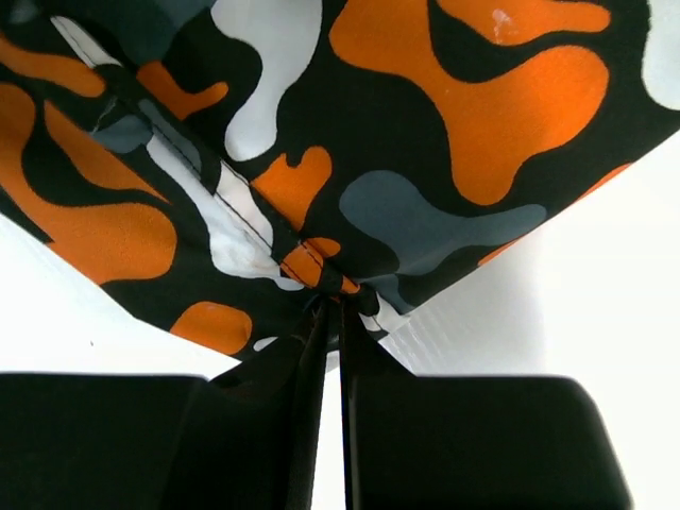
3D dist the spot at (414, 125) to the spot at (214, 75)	0.06 meters
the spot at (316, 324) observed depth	0.11 meters
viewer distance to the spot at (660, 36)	0.10 meters
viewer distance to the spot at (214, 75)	0.11 meters
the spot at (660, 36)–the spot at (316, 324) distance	0.11 meters
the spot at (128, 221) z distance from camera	0.12 meters
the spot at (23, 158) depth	0.11 meters
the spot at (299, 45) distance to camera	0.11 meters
